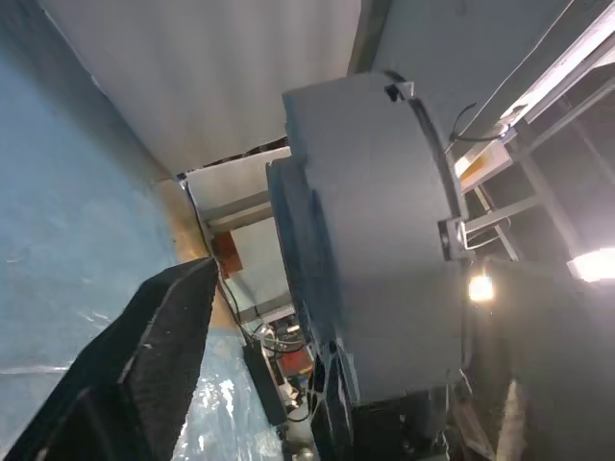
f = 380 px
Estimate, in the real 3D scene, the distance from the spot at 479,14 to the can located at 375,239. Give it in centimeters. 38.7 centimeters.
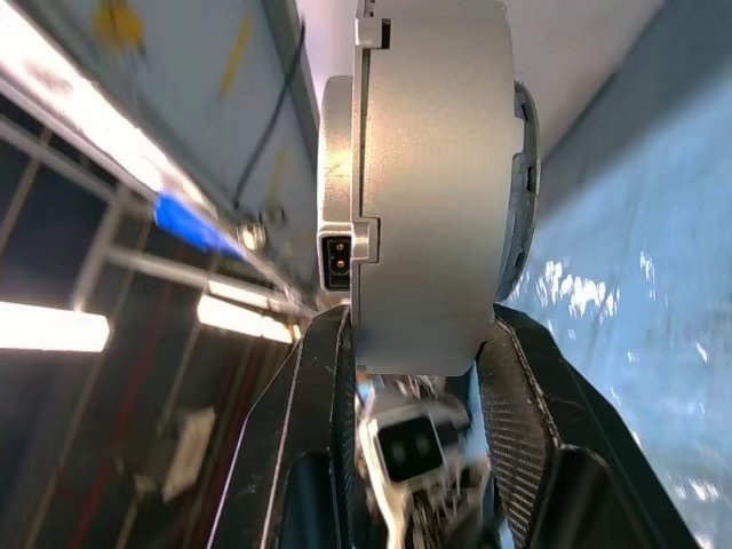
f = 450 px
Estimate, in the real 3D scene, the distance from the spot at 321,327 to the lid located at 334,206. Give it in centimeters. 2.3 centimeters.
